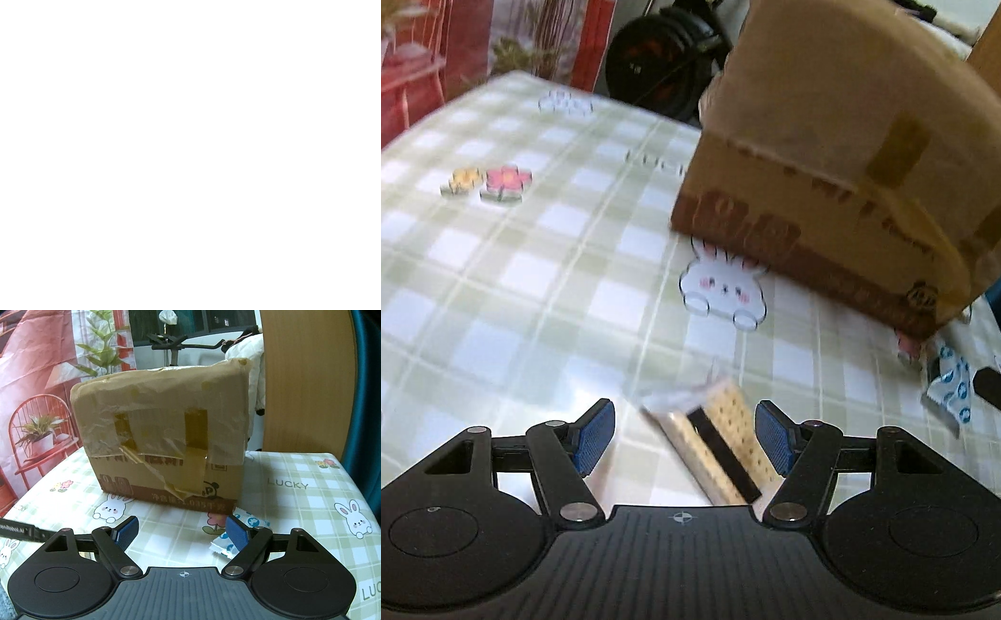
camera to the wooden panel @ (305, 381) distance pls
Give it in m.

About 0.399 meters from the camera.

camera to the taped cardboard box @ (162, 429) distance pls
Give it in m.

About 0.229 meters from the camera.

camera to the point at (310, 435) distance pls
Give it in m.

About 0.482 meters from the camera.

camera to the point at (326, 500) distance pls
Give it in m.

About 0.265 meters from the camera.

